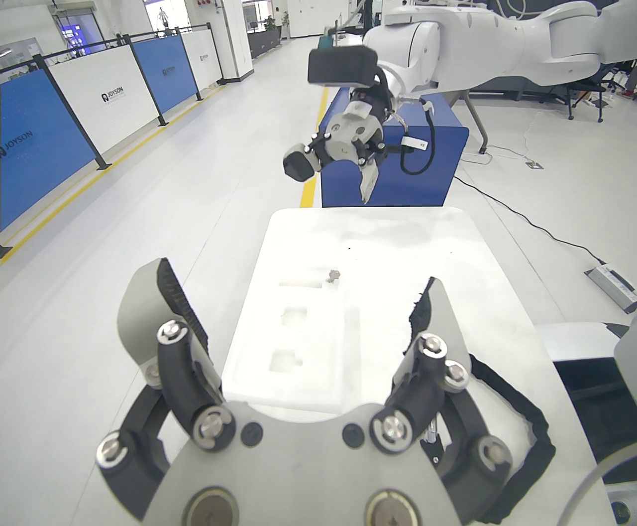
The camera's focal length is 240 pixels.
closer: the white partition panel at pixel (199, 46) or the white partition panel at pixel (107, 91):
the white partition panel at pixel (107, 91)
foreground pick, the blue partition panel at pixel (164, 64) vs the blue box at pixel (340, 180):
the blue box
